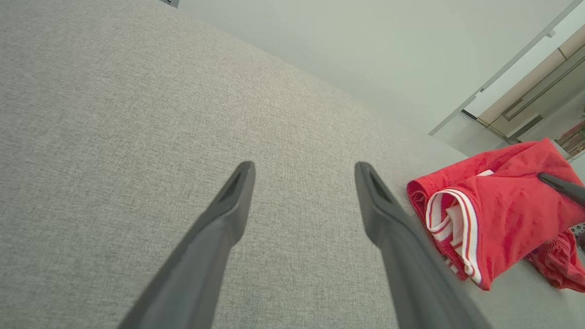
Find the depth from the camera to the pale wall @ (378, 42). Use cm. 68.5cm
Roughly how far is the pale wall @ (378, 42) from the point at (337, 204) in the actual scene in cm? 62.3cm
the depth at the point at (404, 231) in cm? 7.3cm
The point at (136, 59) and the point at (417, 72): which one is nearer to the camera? The point at (136, 59)
